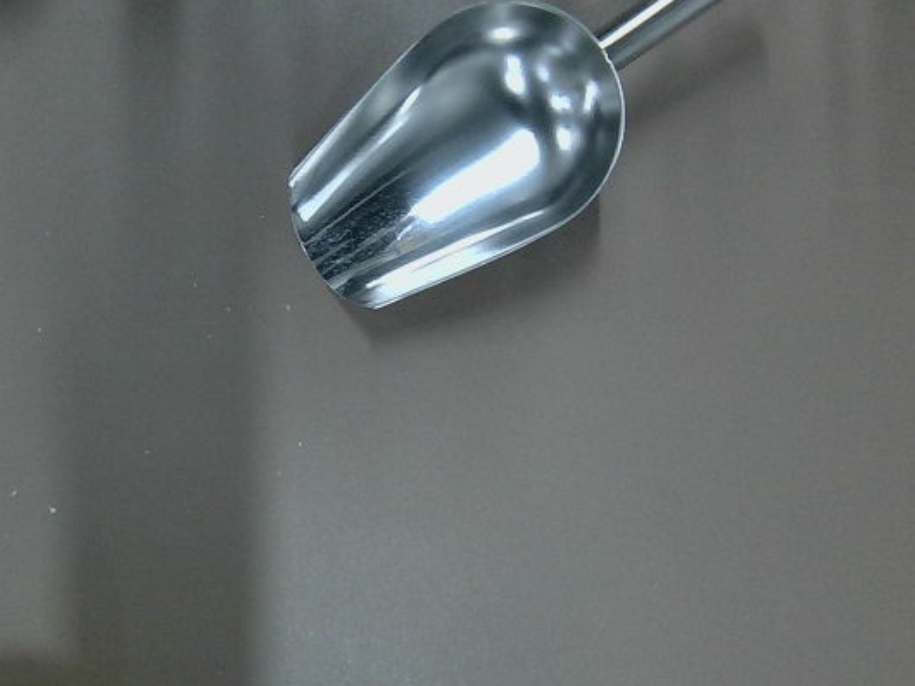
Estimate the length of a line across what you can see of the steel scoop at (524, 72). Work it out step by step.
Physical size ≈ 8.9 cm
Opposite edges: (463, 11), (615, 164)
Apparent size = sqrt((615 - 463)^2 + (164 - 11)^2) = 216 px
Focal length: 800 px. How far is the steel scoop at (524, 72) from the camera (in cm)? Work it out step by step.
Depth = focal length * physical size / apparent size = 800 * 8.9 / 216 = 33.0 cm
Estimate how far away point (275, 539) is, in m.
0.368
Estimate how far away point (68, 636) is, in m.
0.370
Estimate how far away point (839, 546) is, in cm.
36.4
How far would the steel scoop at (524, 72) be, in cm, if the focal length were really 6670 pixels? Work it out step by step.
Depth = focal length * physical size / apparent size = 6670 * 8.9 / 216 = 274.8 cm
